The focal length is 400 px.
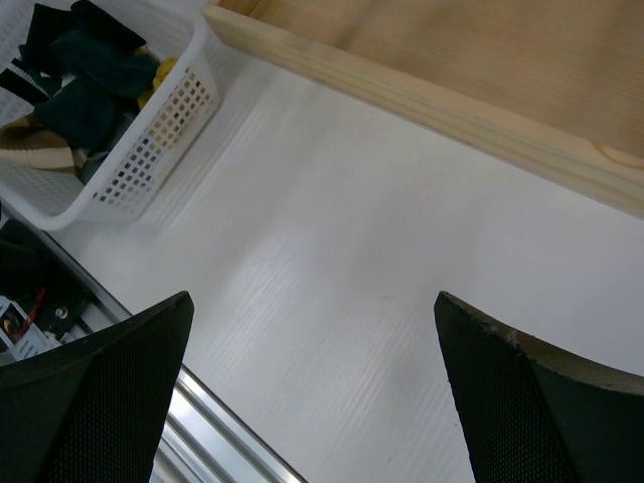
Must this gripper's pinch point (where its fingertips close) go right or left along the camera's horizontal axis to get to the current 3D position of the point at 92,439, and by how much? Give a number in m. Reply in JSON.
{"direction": "left", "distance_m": 0.045}

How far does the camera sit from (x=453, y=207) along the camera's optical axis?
0.361 m

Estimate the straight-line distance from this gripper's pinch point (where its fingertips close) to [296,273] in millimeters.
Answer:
242

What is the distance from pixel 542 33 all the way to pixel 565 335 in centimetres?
28.7

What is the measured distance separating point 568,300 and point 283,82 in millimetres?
372

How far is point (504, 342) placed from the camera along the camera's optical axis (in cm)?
9.6

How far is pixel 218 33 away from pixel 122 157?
22.8 centimetres

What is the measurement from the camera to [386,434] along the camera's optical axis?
324 millimetres

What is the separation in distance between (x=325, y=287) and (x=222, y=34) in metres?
0.345

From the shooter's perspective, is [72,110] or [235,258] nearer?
[235,258]

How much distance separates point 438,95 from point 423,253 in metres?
0.139

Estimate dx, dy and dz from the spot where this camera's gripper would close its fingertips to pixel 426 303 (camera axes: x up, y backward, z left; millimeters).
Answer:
(-31, -196, -95)

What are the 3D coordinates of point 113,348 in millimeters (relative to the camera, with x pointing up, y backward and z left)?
(-24, -92, 49)

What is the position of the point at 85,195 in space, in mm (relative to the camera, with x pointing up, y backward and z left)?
(46, -364, 221)

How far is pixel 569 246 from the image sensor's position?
1.058 feet

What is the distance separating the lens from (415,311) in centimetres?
34.6

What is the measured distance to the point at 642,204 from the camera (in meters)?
0.296

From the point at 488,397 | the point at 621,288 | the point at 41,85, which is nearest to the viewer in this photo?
the point at 488,397

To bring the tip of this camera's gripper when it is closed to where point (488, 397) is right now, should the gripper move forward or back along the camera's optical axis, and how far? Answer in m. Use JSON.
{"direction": "back", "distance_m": 0.045}

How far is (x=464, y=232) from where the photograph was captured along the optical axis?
0.352 meters

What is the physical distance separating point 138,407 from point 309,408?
26.8cm

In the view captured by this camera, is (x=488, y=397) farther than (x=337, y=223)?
No

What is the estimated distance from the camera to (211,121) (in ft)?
1.579

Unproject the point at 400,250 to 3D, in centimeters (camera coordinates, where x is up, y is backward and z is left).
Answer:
(-0.5, -36.5, -7.3)

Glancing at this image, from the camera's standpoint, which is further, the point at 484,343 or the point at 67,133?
the point at 67,133

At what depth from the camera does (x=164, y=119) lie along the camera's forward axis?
1.331 ft

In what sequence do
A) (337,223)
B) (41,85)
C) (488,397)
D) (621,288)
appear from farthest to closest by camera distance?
(41,85), (337,223), (621,288), (488,397)
